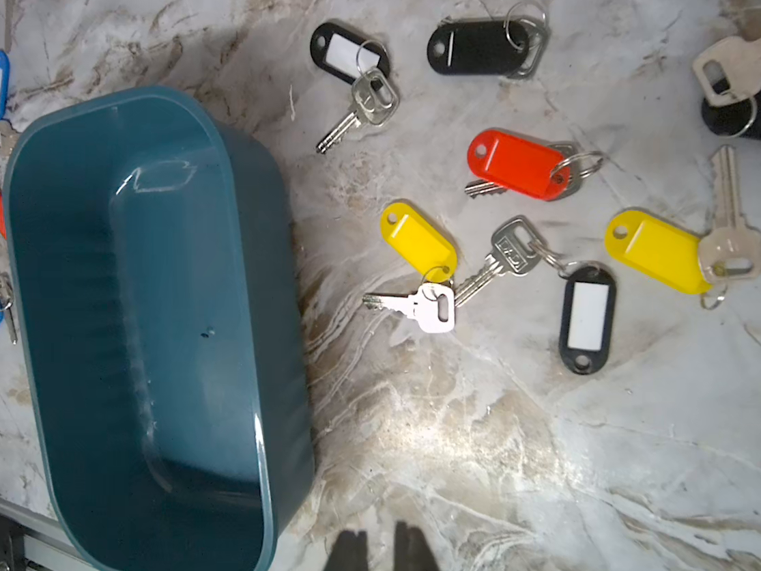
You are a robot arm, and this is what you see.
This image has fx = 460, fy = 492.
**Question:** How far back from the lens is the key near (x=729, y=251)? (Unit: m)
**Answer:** It's 0.193 m away.

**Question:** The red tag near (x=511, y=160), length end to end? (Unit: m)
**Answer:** I'd put the red tag near (x=511, y=160) at 0.049 m.

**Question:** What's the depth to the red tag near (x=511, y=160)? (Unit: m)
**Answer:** Approximately 0.219 m.

